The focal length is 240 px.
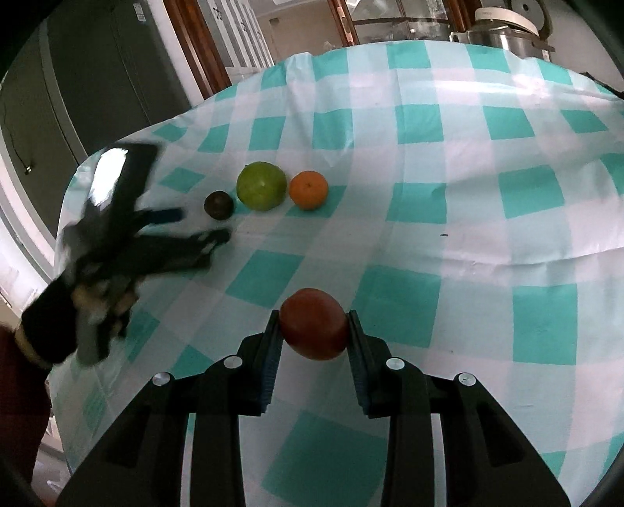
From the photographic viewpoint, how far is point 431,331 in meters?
0.128

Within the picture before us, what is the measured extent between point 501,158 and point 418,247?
0.449 feet

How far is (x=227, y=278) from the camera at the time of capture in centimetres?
21.7

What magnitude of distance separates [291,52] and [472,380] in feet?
13.666

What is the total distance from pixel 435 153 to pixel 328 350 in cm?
23.4

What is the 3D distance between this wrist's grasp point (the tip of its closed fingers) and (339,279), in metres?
0.057

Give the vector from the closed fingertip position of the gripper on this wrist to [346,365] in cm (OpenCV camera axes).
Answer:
(1.9, 2.6, 0.1)

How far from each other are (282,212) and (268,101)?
201 mm

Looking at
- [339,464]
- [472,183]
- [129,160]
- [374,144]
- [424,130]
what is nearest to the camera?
[339,464]

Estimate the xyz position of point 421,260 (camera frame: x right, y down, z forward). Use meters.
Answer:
(0.081, 0.001, 0.168)

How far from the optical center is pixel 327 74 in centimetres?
26.2

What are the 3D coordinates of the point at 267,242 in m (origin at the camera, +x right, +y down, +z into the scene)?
(-0.046, -0.016, 0.239)

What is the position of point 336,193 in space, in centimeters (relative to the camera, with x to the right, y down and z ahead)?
(2.7, -7.5, 26.7)

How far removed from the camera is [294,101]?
291 mm

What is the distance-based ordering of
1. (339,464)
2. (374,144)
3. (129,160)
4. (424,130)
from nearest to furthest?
(339,464) → (129,160) → (424,130) → (374,144)

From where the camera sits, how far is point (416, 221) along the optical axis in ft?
0.650

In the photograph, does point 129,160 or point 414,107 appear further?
point 414,107

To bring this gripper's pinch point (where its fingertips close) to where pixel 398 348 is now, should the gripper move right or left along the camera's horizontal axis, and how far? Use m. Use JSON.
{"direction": "right", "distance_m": 0.049}

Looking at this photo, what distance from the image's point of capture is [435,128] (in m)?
0.222

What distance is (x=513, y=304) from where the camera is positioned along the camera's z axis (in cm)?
11.7

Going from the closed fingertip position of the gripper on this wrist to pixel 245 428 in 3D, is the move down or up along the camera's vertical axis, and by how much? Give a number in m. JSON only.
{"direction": "down", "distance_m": 0.065}

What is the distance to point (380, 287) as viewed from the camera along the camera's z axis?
0.163 meters

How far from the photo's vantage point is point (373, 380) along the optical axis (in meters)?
0.070

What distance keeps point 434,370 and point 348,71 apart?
1.129ft

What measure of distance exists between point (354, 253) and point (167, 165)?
1.103ft

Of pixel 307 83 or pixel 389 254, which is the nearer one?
pixel 389 254

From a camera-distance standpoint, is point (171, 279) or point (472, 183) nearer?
point (472, 183)
